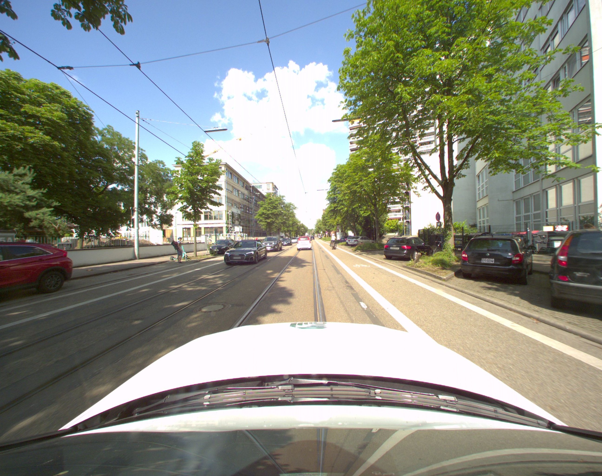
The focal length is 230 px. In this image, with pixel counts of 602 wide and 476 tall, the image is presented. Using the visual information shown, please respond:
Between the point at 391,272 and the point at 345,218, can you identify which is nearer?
the point at 391,272

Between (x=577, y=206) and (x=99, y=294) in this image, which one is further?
(x=577, y=206)

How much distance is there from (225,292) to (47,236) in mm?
16949

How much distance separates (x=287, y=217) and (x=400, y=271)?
5152 cm

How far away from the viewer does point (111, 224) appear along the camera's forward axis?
76.8 feet

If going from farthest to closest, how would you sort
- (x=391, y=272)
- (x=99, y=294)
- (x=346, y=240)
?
(x=346, y=240) → (x=391, y=272) → (x=99, y=294)

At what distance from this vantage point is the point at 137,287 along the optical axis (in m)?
7.56

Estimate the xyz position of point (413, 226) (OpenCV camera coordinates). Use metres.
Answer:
(14.71, -1.37, 30.53)

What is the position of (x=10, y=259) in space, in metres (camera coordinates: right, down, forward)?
(-8.33, 0.64, 6.37)

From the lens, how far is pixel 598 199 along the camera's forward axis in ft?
34.5

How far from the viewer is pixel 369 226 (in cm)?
4470

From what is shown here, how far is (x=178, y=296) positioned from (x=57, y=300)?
3.54 meters

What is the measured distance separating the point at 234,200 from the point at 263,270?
198ft

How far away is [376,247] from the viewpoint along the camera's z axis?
2383 cm

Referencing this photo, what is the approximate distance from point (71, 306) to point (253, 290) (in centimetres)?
434

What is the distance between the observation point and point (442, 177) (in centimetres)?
1221

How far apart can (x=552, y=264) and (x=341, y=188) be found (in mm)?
20041

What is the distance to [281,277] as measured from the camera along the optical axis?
8.56 meters

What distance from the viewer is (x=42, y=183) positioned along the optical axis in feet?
56.6

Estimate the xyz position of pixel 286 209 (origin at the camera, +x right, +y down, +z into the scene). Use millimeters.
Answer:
(-4997, -7076, 59676)

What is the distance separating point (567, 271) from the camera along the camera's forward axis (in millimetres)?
4049

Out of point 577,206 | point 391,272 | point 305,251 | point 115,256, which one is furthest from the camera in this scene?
point 305,251

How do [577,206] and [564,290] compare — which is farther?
[577,206]
